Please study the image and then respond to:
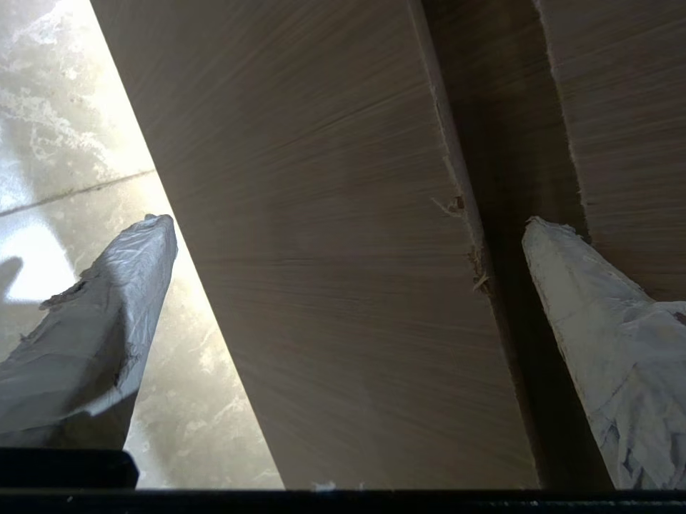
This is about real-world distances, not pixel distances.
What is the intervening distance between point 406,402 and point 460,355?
48 millimetres

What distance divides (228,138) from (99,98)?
382mm

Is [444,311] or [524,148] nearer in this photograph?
[524,148]

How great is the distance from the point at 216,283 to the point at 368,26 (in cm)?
23.1

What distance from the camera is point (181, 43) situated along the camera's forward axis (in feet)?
0.791

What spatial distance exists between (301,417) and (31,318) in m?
0.352

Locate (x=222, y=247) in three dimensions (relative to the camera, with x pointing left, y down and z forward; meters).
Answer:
(0.079, -0.007, 0.297)

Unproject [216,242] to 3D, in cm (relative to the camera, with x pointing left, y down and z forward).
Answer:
(8.5, -1.0, 30.3)

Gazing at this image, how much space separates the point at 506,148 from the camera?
141 mm

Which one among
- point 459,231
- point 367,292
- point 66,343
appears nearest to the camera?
point 66,343

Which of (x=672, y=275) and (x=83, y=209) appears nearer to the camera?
(x=672, y=275)

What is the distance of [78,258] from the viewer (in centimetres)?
50.2

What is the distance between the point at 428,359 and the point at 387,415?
0.053 metres

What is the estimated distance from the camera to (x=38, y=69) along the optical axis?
48.3cm

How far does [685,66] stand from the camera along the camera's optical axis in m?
0.103

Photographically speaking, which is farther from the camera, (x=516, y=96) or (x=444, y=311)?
(x=444, y=311)

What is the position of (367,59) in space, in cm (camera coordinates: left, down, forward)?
(-0.8, -6.5, 15.1)

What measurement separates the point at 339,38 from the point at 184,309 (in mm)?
484

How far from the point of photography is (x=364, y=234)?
0.185 meters

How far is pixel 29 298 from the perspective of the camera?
47.0 centimetres

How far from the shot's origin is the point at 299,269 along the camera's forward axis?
0.233 m

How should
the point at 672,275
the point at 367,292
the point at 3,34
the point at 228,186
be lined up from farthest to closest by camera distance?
the point at 3,34 → the point at 228,186 → the point at 367,292 → the point at 672,275

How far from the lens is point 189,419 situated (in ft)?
1.872
